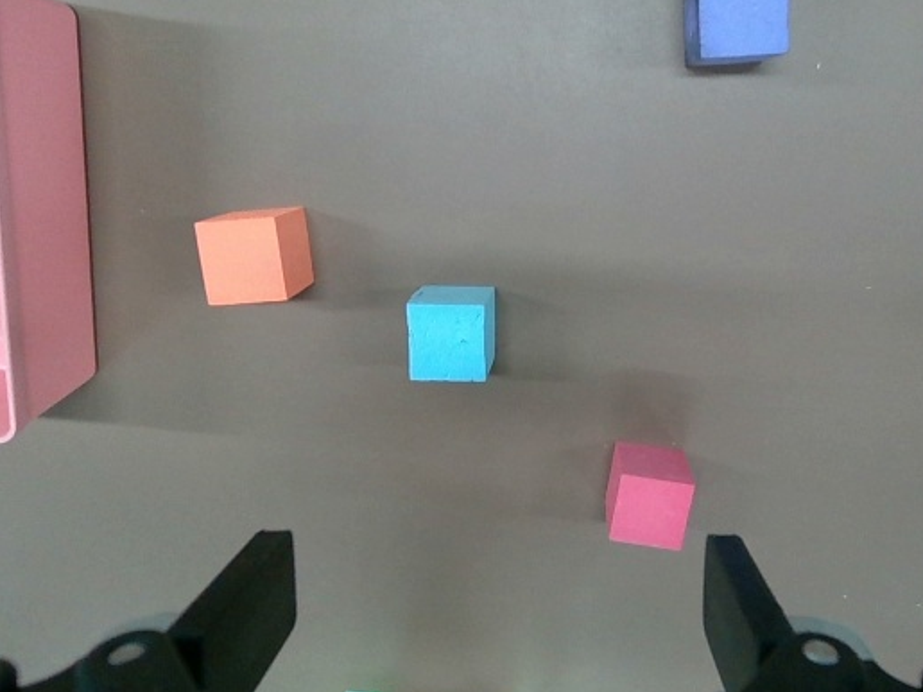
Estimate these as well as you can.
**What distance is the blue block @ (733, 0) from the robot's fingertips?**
Approximately 16.0 inches.

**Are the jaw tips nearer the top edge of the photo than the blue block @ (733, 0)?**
No.

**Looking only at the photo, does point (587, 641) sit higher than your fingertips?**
No.

